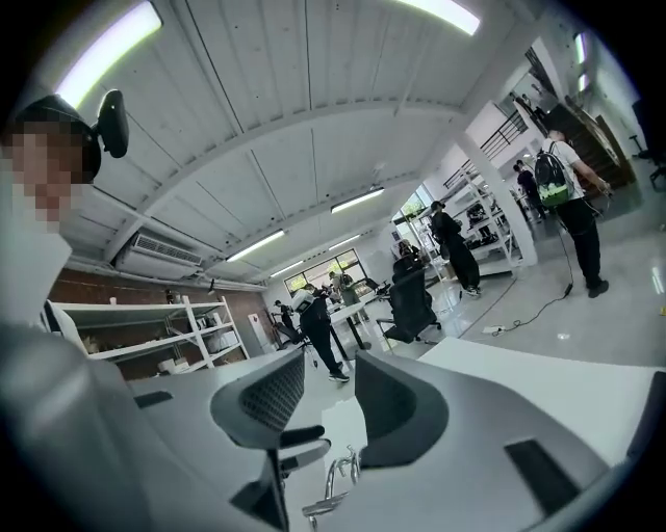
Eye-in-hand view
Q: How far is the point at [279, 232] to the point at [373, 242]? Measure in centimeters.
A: The distance is about 271.3 centimeters.
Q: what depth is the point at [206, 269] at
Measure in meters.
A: That's 2.701 meters.
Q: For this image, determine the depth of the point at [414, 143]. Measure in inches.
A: Its depth is about 86.4 inches.
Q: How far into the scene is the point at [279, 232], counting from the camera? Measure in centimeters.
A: The point at [279, 232] sits about 264.3 centimeters away.
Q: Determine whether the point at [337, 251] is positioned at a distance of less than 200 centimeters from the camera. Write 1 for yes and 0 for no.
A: 0
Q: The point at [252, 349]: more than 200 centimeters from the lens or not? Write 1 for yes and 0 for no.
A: 1
